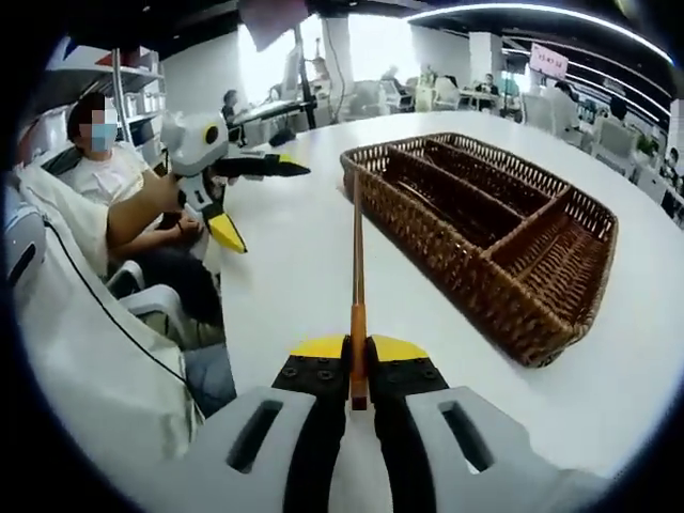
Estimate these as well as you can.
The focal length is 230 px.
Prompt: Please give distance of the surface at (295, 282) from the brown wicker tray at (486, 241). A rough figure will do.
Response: Straight line: 200 mm.

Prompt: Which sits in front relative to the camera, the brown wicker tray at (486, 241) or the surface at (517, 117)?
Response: Going with the brown wicker tray at (486, 241).

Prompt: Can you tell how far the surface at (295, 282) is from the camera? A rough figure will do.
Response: Looks like 208 mm.

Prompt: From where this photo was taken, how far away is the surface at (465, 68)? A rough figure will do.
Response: About 3756 mm from the camera.

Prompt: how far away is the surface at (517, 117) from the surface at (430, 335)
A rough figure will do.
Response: The distance is about 4219 mm.

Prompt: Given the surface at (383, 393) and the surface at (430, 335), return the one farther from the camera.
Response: The surface at (430, 335) lies farther out.

